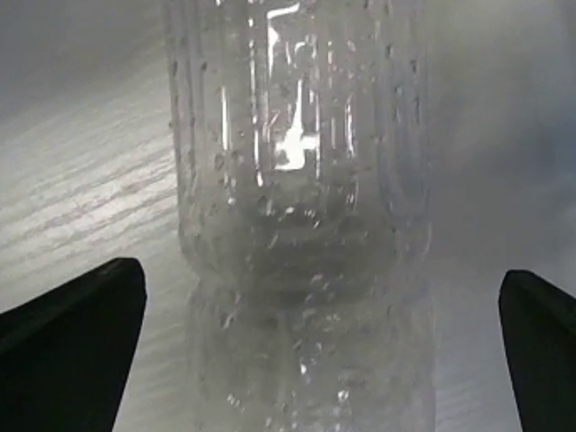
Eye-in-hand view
From the surface at (159, 324) to the surface at (233, 86) it is 7.7 cm.
From the lens, the surface at (159, 324) is about 20.9 cm away.
Seen from the camera, the surface at (352, 262) lies at a depth of 20.0 cm.
